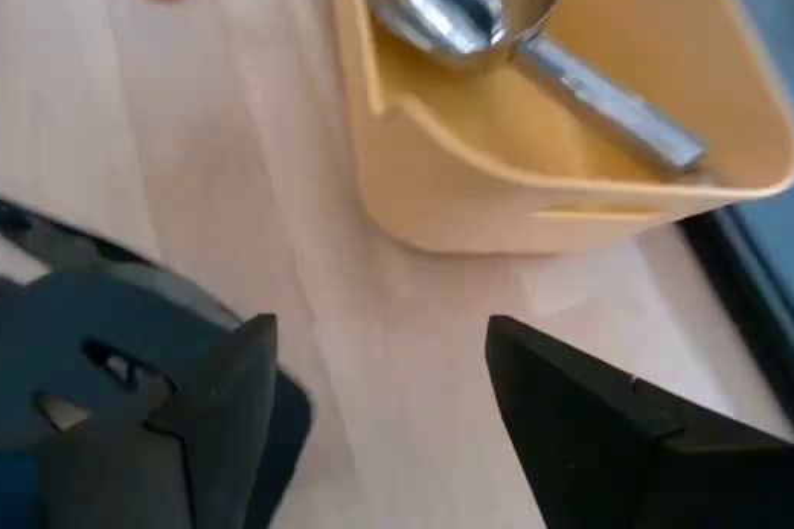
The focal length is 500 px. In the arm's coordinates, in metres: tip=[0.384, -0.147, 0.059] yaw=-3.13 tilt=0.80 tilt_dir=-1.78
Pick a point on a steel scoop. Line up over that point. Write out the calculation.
Steel scoop: at (467, 11)
Where the gripper would land: (326, 385)
Gap right in the picture ≈ 0.051 m
Gap up in the picture ≈ 0.150 m
Picture right, in the arm's axes = (cos(yaw), sin(yaw)) = (cos(-3.13), sin(-3.13)) = (-1.000, -0.012)
Picture up, in the arm's axes = (-sin(yaw), cos(yaw)) = (0.012, -1.000)
Move = gap right * picture right + gap up * picture up = 0.051 * (-1.000, -0.012) + 0.150 * (0.012, -1.000) = (-0.049, -0.151) m
Goal = tip + move = (0.384, -0.147) + (-0.049, -0.151) = (0.335, -0.298) m
Distance to move = sqrt((-0.049)^2 + (-0.151)^2) = 0.159 m
Lined up before the move (within 0.02 m)? 0.159 >= 0.02, so no
